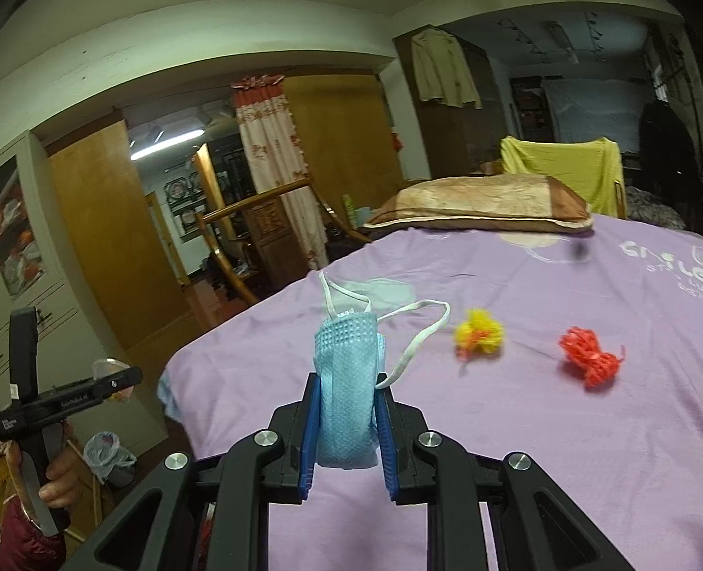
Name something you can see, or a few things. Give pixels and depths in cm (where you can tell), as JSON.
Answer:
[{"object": "red foam net", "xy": [590, 358]}, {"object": "purple bedsheet", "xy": [562, 437], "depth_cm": 17.6}, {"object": "folded blue face mask", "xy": [348, 379], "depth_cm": 10.9}, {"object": "brown pillow", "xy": [481, 205], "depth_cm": 64.4}, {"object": "yellow foam net", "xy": [479, 339]}]

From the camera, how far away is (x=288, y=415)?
0.086 metres

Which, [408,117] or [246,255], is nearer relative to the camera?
[408,117]

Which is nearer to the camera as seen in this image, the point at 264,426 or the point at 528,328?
the point at 264,426

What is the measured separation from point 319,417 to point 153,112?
9.927 ft

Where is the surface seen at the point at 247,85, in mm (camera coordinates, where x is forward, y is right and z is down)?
(1562, -678, -1351)

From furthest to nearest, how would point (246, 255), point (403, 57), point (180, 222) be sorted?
point (180, 222), point (246, 255), point (403, 57)

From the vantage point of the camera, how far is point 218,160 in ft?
11.619

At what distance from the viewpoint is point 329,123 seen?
208.2 cm

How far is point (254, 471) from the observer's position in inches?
2.31

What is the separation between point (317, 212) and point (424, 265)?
1685 mm

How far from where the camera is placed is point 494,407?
0.232m

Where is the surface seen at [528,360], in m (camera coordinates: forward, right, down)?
(0.268, 0.190, 0.076)

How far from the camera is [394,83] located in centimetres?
223.2

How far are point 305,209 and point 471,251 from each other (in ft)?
5.444

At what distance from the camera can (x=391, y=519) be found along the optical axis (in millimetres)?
163

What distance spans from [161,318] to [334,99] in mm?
2053

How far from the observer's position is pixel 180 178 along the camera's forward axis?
4.486m
